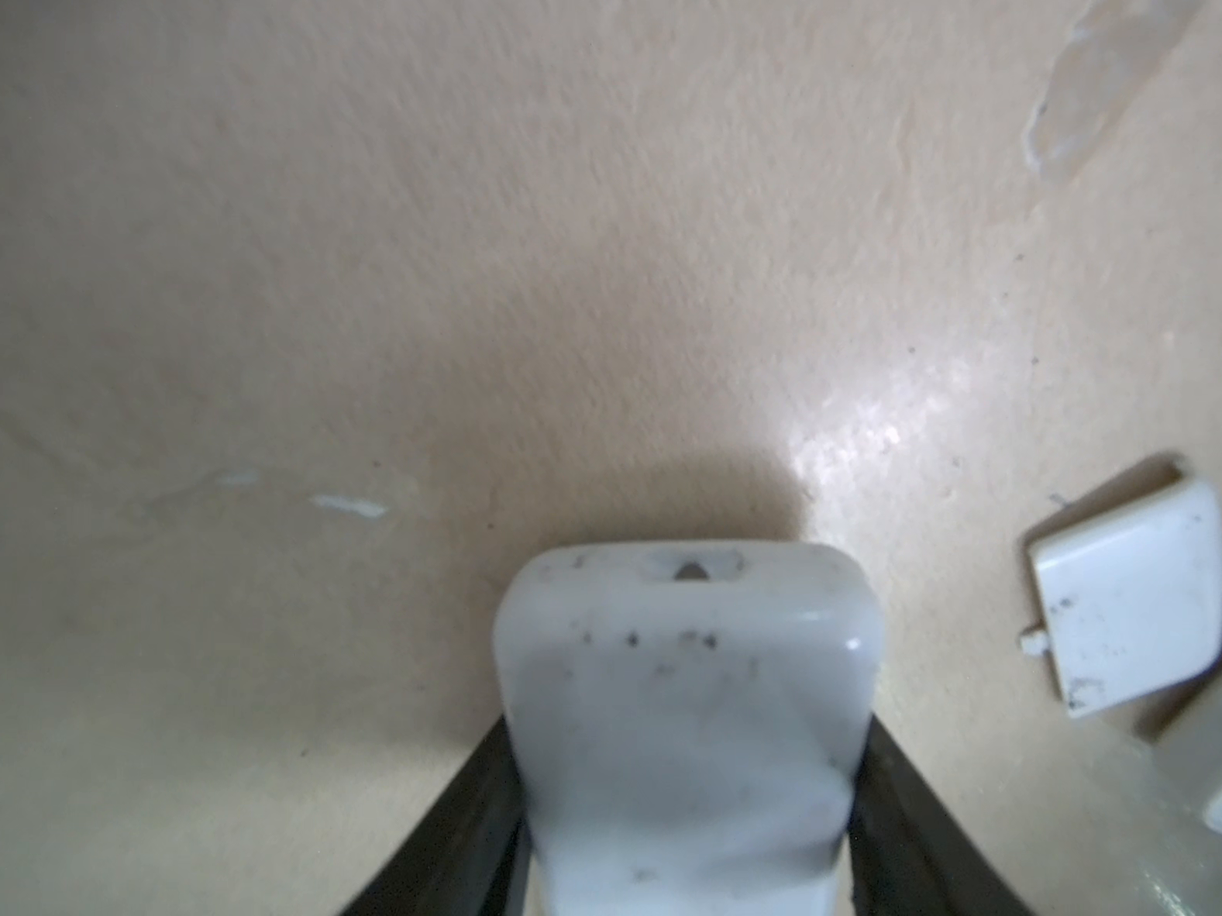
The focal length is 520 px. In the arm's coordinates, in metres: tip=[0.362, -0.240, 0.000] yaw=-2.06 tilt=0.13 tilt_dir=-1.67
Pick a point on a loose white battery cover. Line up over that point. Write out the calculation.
Loose white battery cover: pixel (1127, 599)
Spot straight below the gripper: (675, 720)
Offset right in the picture ≈ 0.084 m
Offset up in the picture ≈ 0.020 m
Picture right, in the arm's axes = (cos(yaw), sin(yaw)) = (cos(-2.06), sin(-2.06)) = (-0.470, -0.883)
Picture up, in the arm's axes = (-sin(yaw), cos(yaw)) = (0.883, -0.470)
Move = offset right × picture right + offset up × picture up = 0.084 × (-0.470, -0.883) + 0.020 × (0.883, -0.470) = (-0.022, -0.084) m
Goal = tip + move = (0.362, -0.240) + (-0.022, -0.084) = (0.340, -0.324) m
Length of the move = √((-0.022)² + (-0.084)²) = 0.087 m
Lined up to begin with (within 0.02 m)? 0.087 ≥ 0.02, so no
